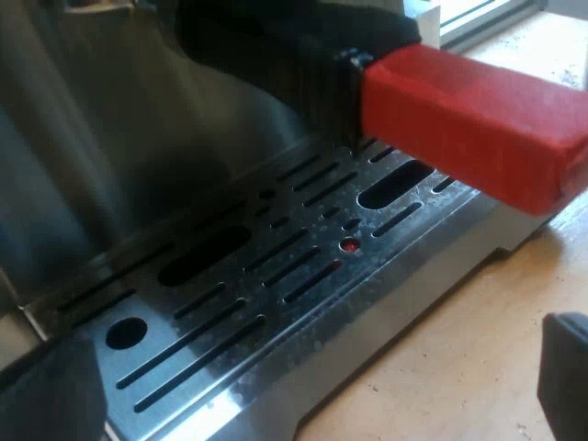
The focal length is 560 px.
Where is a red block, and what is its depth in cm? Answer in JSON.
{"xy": [505, 130], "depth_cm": 9.8}
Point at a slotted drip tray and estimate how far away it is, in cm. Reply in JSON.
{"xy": [211, 310], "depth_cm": 25.5}
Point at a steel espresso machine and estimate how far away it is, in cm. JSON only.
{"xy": [211, 261], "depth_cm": 28.9}
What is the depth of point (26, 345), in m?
0.255
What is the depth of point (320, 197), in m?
0.314
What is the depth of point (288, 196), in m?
0.318
